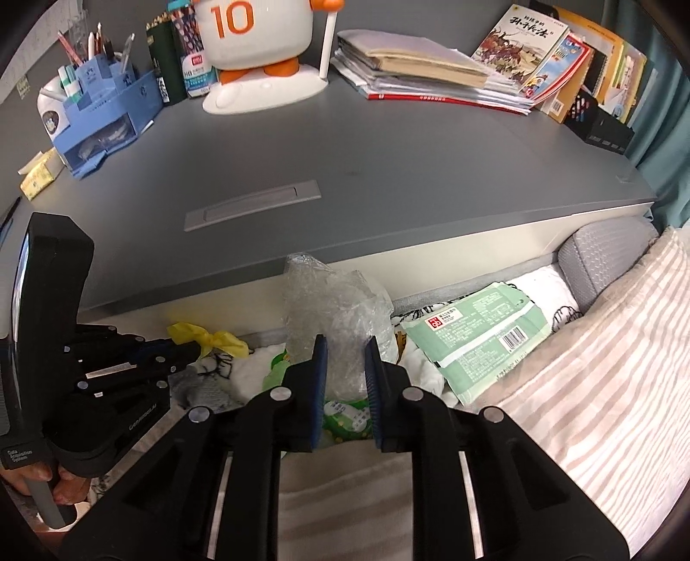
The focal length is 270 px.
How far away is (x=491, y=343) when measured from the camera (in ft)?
0.645

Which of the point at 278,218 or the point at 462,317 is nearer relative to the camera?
the point at 278,218

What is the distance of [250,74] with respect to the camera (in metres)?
0.245

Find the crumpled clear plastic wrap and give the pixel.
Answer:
[332, 302]

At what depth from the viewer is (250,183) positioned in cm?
18.0

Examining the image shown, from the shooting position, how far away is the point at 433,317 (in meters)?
0.220

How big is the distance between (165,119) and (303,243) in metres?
0.334

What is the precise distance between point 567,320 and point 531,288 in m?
0.062

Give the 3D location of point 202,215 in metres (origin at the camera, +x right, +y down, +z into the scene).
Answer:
(-0.101, -0.044, 0.165)

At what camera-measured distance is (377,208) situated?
17.0 cm

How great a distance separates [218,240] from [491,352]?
22.2 centimetres

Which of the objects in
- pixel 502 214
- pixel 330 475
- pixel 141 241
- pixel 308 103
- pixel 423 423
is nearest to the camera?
pixel 423 423

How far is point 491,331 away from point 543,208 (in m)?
0.123

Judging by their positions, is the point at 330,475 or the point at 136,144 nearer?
the point at 330,475

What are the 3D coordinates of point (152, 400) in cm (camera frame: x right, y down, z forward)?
(-9.9, 6.3, 9.9)

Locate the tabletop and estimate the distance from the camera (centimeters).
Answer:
[388,173], 18.9 centimeters

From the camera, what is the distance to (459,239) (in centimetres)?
18.1

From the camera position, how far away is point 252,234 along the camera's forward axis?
15.6cm

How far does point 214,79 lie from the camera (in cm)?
28.8
